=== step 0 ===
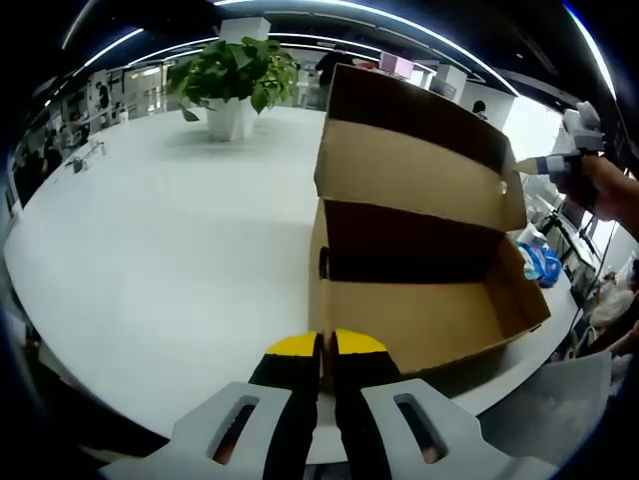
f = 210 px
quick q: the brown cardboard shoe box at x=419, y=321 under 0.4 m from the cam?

Yes

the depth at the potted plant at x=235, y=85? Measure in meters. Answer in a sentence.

The potted plant at x=235, y=85 sits about 0.353 m away.

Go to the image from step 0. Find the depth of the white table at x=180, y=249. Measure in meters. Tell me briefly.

Looks like 0.226 m.

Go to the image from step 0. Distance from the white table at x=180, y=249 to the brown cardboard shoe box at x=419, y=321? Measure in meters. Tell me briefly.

About 0.304 m apart.

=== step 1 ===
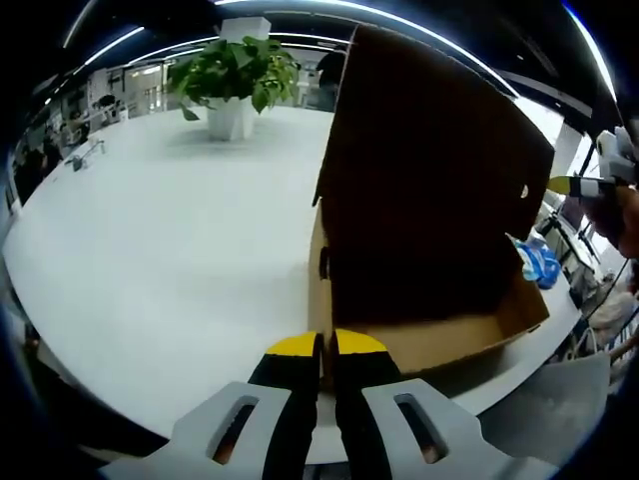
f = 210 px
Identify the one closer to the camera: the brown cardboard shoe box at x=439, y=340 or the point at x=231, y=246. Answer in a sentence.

It's the brown cardboard shoe box at x=439, y=340.

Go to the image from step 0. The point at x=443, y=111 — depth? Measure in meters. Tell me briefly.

About 0.213 m from the camera.

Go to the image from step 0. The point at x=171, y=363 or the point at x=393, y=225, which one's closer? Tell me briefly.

The point at x=171, y=363.

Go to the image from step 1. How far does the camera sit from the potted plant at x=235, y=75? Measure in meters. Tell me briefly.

0.333 m or so.

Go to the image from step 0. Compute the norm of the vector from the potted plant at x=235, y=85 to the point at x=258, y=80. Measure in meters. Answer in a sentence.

That's roughly 0.061 m.

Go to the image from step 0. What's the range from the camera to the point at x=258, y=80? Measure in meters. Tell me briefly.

0.381 m.

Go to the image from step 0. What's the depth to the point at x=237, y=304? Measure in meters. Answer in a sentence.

It's roughly 0.197 m from the lens.

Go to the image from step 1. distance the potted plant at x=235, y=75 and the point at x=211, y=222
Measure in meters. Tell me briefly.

approx 0.349 m

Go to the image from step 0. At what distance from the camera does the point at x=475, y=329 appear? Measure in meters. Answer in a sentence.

I'd estimate 0.204 m.

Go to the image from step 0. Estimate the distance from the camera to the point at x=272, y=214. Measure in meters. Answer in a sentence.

The depth is 0.307 m.

